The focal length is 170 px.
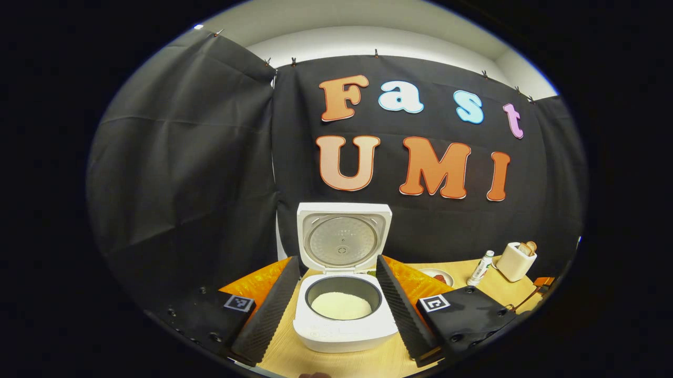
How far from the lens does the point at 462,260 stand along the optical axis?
698 mm

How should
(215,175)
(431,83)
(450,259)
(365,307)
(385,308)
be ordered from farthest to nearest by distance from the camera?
1. (450,259)
2. (431,83)
3. (215,175)
4. (365,307)
5. (385,308)

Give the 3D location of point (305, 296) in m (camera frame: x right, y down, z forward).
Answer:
(-0.079, 0.307, 0.344)

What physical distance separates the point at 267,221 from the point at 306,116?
2.409ft

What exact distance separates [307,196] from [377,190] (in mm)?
411

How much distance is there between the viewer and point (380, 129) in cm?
75.2

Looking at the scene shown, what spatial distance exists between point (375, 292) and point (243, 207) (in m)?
0.70

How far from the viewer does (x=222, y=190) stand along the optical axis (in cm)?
58.9

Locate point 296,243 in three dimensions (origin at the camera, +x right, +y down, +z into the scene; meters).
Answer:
(-0.268, 0.398, 1.041)

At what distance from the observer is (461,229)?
69.2cm

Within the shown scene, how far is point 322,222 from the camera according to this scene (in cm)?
40.3

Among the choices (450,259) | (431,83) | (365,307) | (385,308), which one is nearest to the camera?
(385,308)

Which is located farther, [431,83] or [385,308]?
[431,83]

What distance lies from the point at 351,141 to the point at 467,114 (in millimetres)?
671

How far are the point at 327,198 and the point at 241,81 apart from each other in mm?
883

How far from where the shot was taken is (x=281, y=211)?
100.4 cm

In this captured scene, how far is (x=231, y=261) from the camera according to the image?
612mm

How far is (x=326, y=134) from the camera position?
84.8 cm

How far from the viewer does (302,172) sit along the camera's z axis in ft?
3.12

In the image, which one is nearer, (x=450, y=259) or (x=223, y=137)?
(x=223, y=137)

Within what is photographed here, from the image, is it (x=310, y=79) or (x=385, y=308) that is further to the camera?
(x=310, y=79)

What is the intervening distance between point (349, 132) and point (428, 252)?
0.85 meters

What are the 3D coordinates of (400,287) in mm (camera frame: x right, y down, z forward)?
(43, 75, 90)
